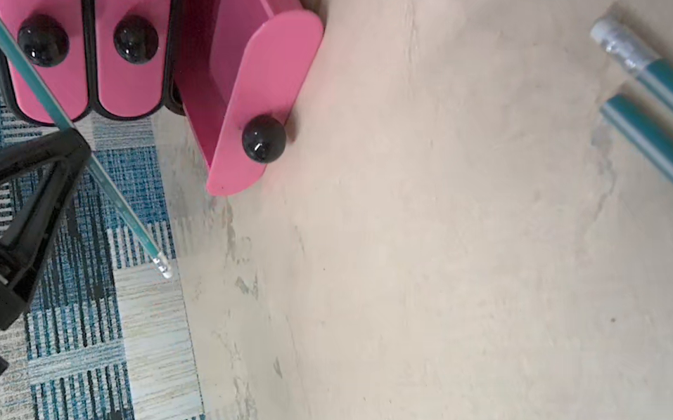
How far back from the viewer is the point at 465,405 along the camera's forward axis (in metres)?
0.228

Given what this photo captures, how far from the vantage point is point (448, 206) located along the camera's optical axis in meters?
0.219

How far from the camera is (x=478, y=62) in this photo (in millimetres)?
194

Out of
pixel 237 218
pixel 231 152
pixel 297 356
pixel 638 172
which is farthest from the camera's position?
pixel 237 218

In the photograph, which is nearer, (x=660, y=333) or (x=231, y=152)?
(x=660, y=333)

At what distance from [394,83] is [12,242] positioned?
194mm

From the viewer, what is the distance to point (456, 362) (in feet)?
0.750

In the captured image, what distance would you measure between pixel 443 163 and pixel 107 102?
29.4cm

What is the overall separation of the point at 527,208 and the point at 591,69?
0.049 meters

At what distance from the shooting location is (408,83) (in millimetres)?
230

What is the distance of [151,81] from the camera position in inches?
14.85

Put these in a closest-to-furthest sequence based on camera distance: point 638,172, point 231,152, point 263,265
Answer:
1. point 638,172
2. point 231,152
3. point 263,265

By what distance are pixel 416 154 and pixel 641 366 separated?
115 millimetres

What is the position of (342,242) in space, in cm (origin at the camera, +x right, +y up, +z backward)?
(0.2, -1.9, -30.0)

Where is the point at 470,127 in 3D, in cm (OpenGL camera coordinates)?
(5.3, 3.1, -20.2)

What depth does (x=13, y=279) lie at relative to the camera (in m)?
0.194

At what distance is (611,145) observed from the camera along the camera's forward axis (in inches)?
6.20

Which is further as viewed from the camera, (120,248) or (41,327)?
(120,248)

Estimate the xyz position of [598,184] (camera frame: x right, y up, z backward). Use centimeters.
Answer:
(8.2, 0.8, -16.3)

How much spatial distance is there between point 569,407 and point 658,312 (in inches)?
1.93

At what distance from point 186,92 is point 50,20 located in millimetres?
138

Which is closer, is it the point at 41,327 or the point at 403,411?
the point at 403,411

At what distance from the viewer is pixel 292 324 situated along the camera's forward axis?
0.389m
